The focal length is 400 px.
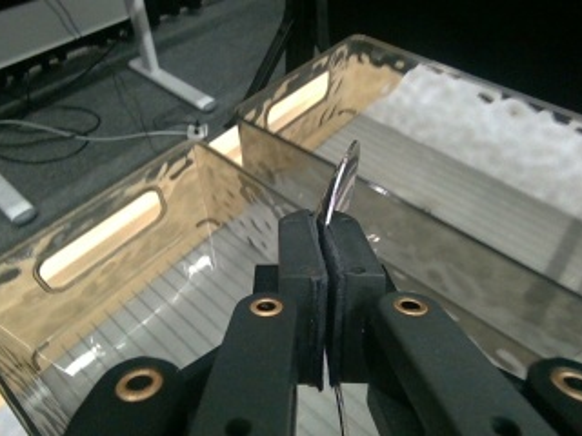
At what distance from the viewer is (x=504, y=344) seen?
17.8 cm

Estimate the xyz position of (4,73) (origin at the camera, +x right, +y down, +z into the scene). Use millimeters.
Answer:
(-1149, -580, 1533)

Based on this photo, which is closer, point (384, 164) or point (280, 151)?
point (280, 151)

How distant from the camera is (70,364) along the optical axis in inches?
9.07

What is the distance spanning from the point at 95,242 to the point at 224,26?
1.978m

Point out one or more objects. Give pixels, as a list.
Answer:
- thin metal utensil (342, 186)

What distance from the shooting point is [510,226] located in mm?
306

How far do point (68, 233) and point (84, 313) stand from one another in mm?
61

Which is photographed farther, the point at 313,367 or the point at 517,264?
the point at 517,264

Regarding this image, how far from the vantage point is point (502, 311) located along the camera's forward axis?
214 millimetres

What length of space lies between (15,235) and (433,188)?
1.221m

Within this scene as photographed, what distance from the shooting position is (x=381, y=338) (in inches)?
2.72

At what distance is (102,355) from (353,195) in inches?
7.04

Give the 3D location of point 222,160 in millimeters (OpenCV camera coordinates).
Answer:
(-42, -35, 241)

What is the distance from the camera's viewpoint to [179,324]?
248 mm

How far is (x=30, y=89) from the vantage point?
156.2cm

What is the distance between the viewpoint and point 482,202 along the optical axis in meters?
0.322

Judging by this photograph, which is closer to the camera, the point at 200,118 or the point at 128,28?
the point at 200,118
